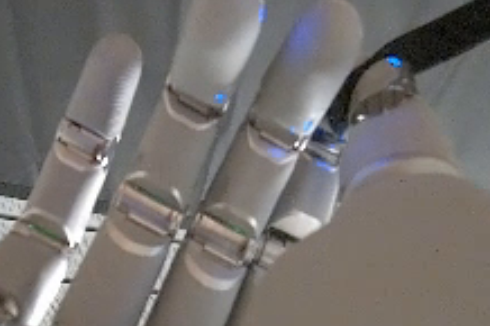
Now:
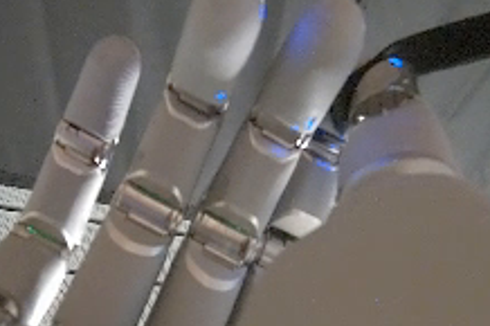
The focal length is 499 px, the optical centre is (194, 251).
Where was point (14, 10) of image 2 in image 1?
out of view
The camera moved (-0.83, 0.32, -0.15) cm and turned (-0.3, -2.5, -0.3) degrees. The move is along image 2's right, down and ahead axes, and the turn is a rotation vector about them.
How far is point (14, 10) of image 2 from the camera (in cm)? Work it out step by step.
In image 1: out of view, so can't triangulate
Depth by eye ≈ 61.1 cm
